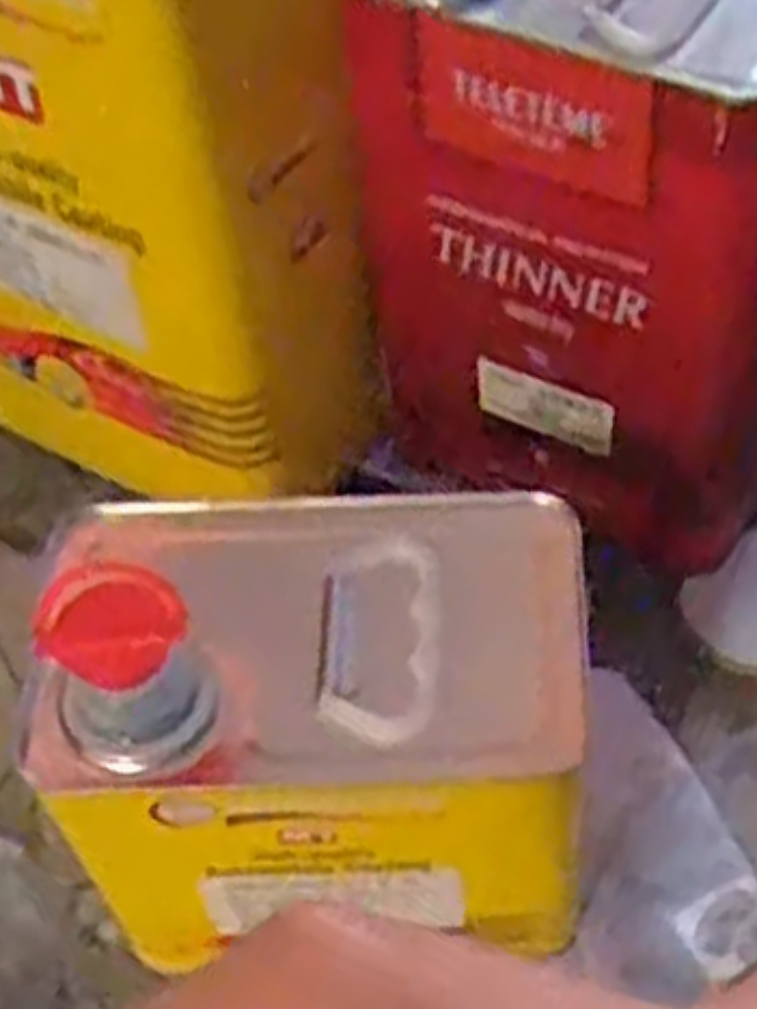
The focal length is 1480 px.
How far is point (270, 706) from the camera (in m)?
0.470
